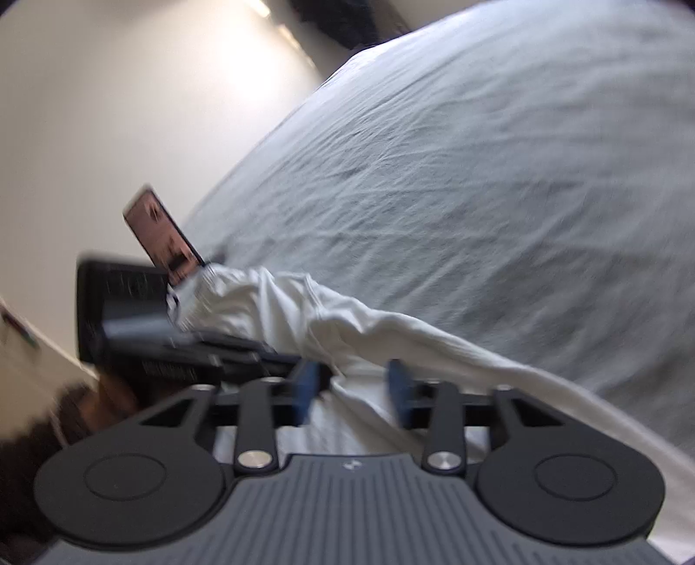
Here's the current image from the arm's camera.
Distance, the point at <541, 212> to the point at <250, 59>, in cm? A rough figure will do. 235 cm
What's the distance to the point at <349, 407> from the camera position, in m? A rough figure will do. 0.15 m
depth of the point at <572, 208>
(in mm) 147 mm
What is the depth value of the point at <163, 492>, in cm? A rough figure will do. 4 cm
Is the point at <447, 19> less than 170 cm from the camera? yes
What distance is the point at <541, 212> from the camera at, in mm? 161 mm
